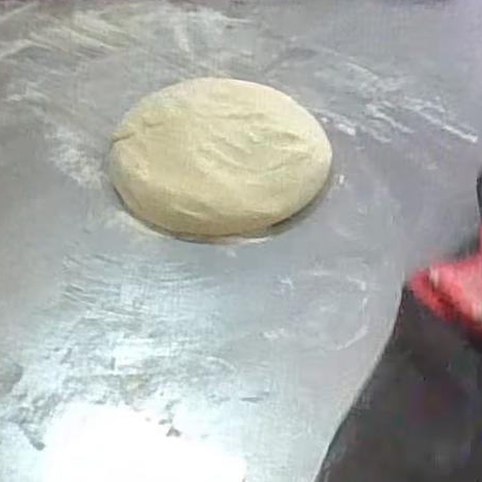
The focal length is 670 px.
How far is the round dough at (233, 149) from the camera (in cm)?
65.3
